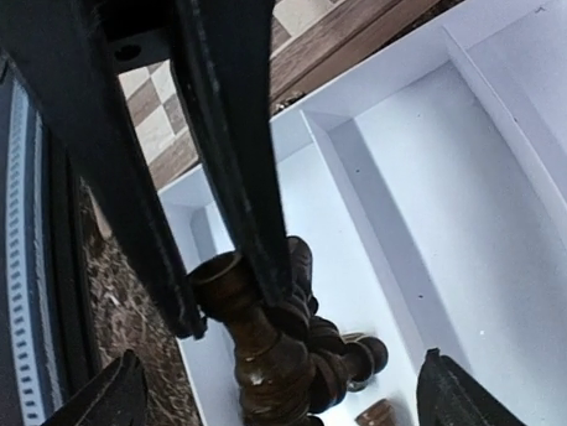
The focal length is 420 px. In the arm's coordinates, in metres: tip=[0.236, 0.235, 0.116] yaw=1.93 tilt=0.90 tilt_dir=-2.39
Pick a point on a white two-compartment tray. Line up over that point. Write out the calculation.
White two-compartment tray: at (485, 178)
Spot straight below the gripper: (282, 382)
Gap right in the image ≈ 0.057 m
Gap up in the image ≈ 0.074 m
Image right, in the arm's axes = (cos(yaw), sin(yaw)) = (cos(1.93), sin(1.93)) = (-0.352, 0.936)
Image up, in the arm's axes = (-sin(yaw), cos(yaw)) = (-0.936, -0.352)
Move = gap right × image right + gap up × image up = 0.057 × (-0.352, 0.936) + 0.074 × (-0.936, -0.352) = (-0.089, 0.027) m
Target = tip + move = (0.236, 0.235) + (-0.089, 0.027) = (0.147, 0.262) m
Length of the move = √((-0.089)² + 0.027²) = 0.093 m
Lined up before moving (within 0.02 m)? 0.093 ≥ 0.02, so no
